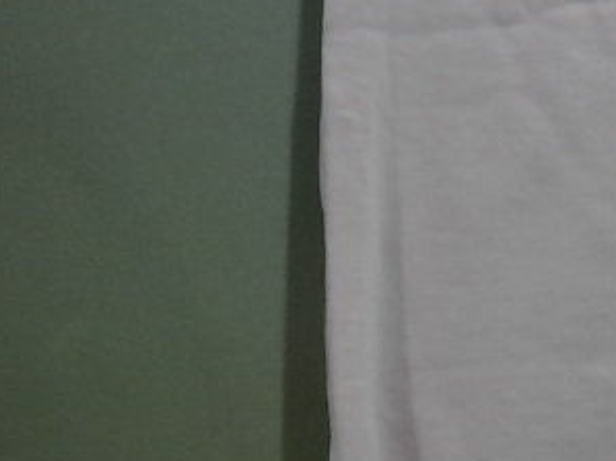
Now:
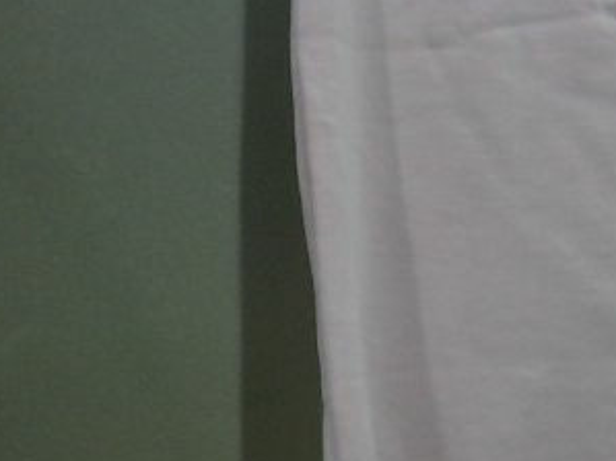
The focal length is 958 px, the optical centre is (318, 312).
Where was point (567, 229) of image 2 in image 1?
out of view
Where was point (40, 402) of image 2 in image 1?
[88, 399]
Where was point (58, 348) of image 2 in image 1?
[107, 343]
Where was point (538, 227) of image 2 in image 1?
[612, 216]
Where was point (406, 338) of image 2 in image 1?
[473, 334]
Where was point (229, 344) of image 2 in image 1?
[286, 340]
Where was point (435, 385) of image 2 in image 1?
[504, 384]
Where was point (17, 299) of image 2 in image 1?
[65, 291]
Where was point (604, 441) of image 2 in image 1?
out of view
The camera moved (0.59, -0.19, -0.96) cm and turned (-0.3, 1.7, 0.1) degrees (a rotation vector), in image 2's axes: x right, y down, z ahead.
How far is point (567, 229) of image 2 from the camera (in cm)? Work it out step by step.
In image 1: out of view, so can't triangulate
Estimated depth ~ 19.2 cm
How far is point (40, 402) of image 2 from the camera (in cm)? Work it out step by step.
In image 1: (88, 399)
Lens distortion: small
With the camera's turn undone = (88, 399) rotated by (0.3, -1.7, -0.1) degrees = (58, 395)
Shift in x = 58 - 40 = 18 px
Pixels from centre = 58 - 318 = -260 px
Depth = (focal length * move right - pixels from centre * move ahead) / shift = (958 * 0.59 - (-260) * (-0.96)) / 18 = (565.22 - 249.6) / 18 = 315.62 / 18 = 17.5 cm
